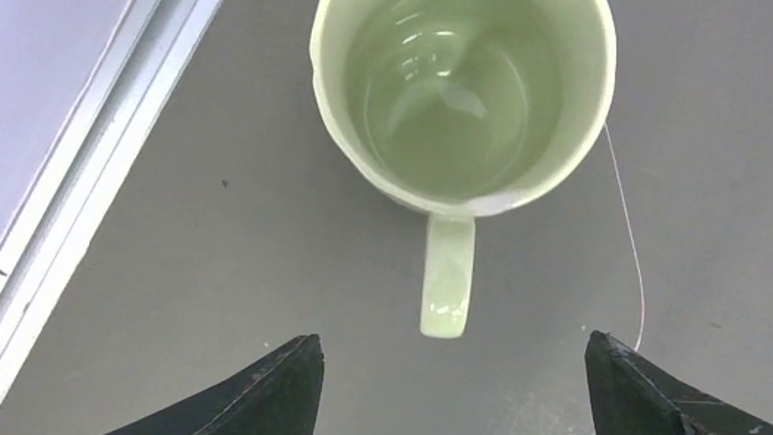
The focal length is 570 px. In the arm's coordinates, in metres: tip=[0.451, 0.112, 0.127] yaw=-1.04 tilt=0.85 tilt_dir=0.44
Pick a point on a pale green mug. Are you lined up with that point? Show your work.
Pale green mug: at (464, 37)
Going straight down, the gripper lands at: (443, 334)
Gap right in the picture ≈ 0.015 m
Gap up in the picture ≈ 0.120 m
Picture right, in the arm's axes = (cos(yaw), sin(yaw)) = (cos(-1.04), sin(-1.04)) = (0.506, -0.862)
Picture up, in the arm's axes = (-sin(yaw), cos(yaw)) = (0.862, 0.506)
Move = gap right × picture right + gap up × picture up = 0.015 × (0.506, -0.862) + 0.120 × (0.862, 0.506) = (0.111, 0.048) m
Goal = tip + move = (0.451, 0.112) + (0.111, 0.048) = (0.562, 0.160) m
Length of the move = √(0.111² + 0.048²) = 0.121 m
Lined up (within 0.02 m)? 0.121 ≥ 0.02, so no
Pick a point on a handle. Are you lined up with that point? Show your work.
Handle: at (451, 238)
Going straight down, the gripper lands at: (443, 334)
Gap right in the picture ≈ 0.002 m
Gap up in the picture ≈ 0.030 m
Picture right, in the arm's axes = (cos(yaw), sin(yaw)) = (cos(-1.04), sin(-1.04)) = (0.506, -0.862)
Picture up, in the arm's axes = (-sin(yaw), cos(yaw)) = (0.862, 0.506)
Move = gap right × picture right + gap up × picture up = 0.002 × (0.506, -0.862) + 0.030 × (0.862, 0.506) = (0.027, 0.013) m
Goal = tip + move = (0.451, 0.112) + (0.027, 0.013) = (0.478, 0.125) m
Length of the move = √(0.027² + 0.013²) = 0.030 m
Lined up (within 0.02 m)? 0.030 ≥ 0.02, so no
